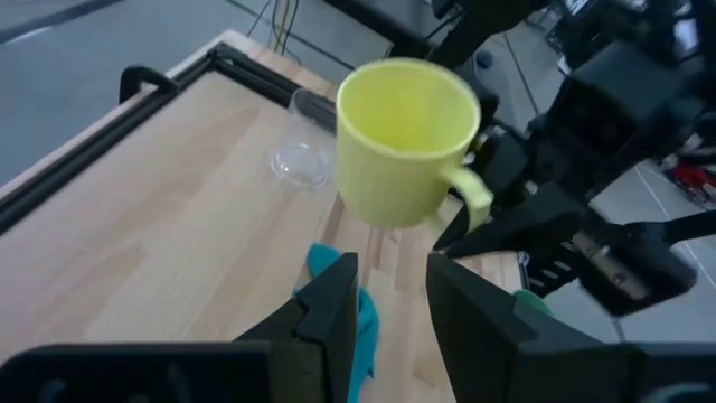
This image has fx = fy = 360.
Moving straight along its axis, the tool tip reaches the level of the mug near (399, 157) after 9.5 centimeters.
Relative to the end effector, the mug near (399, 157) falls on the right.
According to the wrist camera, the mug near (399, 157) sits relative to the claw's center line at 1.3 centimeters up.
